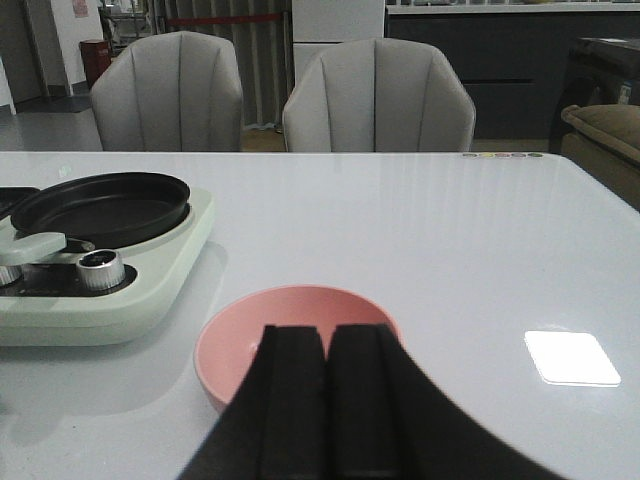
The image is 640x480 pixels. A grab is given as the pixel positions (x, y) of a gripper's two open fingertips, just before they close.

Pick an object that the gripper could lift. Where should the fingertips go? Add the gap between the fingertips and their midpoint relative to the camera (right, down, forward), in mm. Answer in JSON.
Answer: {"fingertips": [[63, 284], [138, 268]], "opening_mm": 55, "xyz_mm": [-170, 38, 393]}

